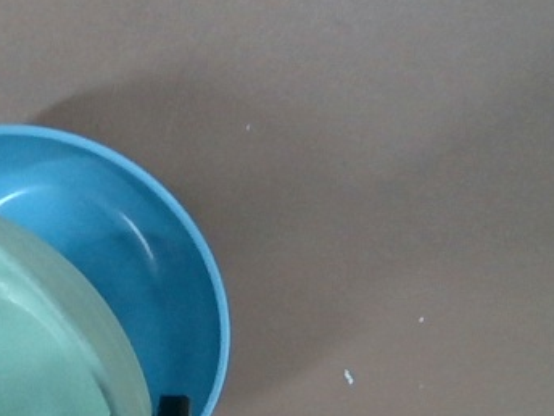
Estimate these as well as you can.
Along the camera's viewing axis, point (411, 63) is 233 millimeters out.
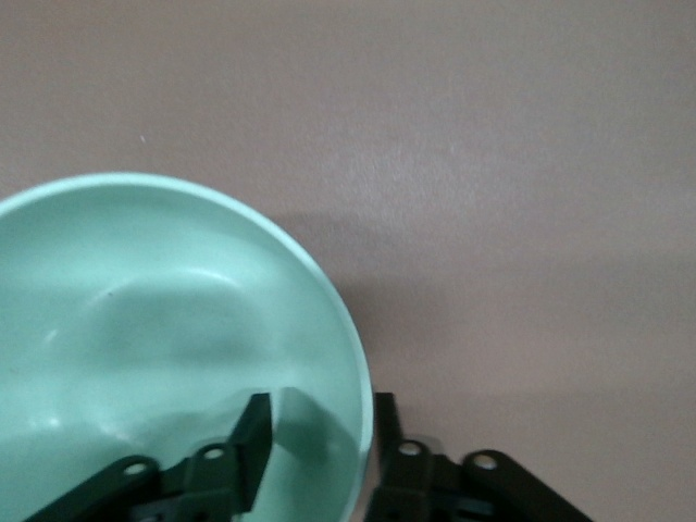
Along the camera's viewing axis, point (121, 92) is 158 millimeters out.
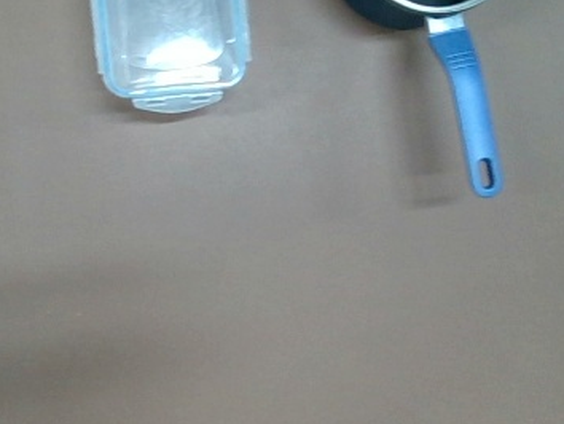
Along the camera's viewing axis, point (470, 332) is 701 millimeters out.
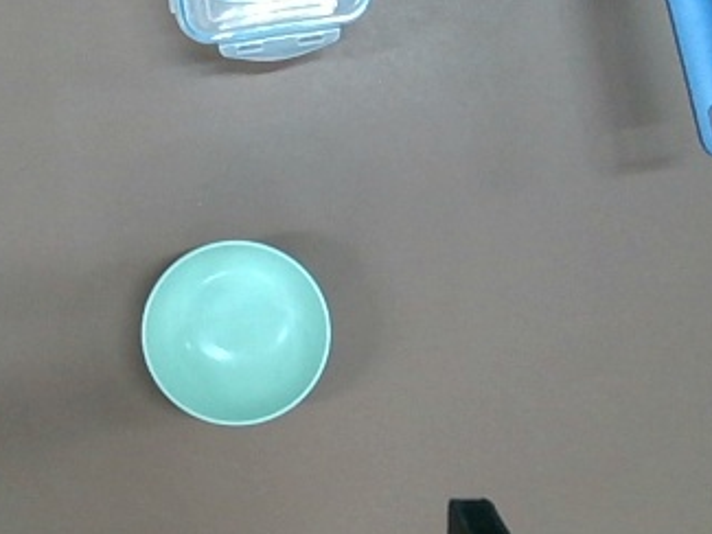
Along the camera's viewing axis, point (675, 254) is 678 millimeters out.
